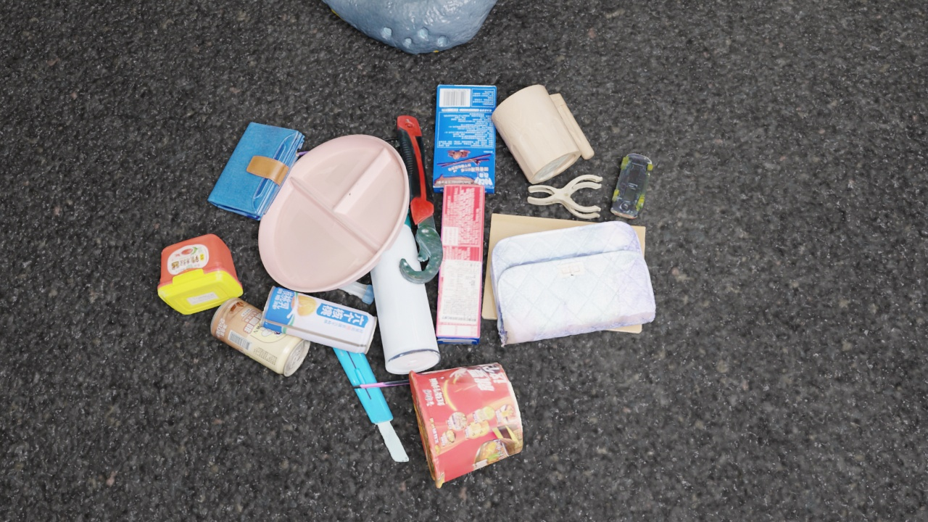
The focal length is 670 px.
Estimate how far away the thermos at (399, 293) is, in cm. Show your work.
Edge pixels: (403, 225), (432, 367)
Physical size across the view ≈ 18.4 cm
Size in the image = √((432 − 403)² + (367 − 225)²) = 145 px
Distance from the camera = focal length × physical size / size in the image = 670 × 18.4 / 145 = 85.0 cm
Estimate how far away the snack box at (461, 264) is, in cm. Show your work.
Edge pixels: (464, 184), (457, 344)
Physical size across the view ≈ 20.9 cm
Size in the image = √((464 − 457)² + (344 − 184)²) = 160 px
Distance from the camera = focal length × physical size / size in the image = 670 × 20.9 / 160 = 87.5 cm
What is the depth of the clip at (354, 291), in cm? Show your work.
Edge pixels: (342, 285), (372, 302)
Physical size across the view ≈ 4.6 cm
Size in the image = √((372 − 342)² + (302 − 285)²) = 34 px
Distance from the camera = focal length × physical size / size in the image = 670 × 4.6 / 34 = 90.6 cm
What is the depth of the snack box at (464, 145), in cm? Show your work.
Edge pixels: (466, 85), (464, 183)
Physical size across the view ≈ 13.8 cm
Size in the image = √((466 − 464)² + (183 − 85)²) = 98 px
Distance from the camera = focal length × physical size / size in the image = 670 × 13.8 / 98 = 94.3 cm
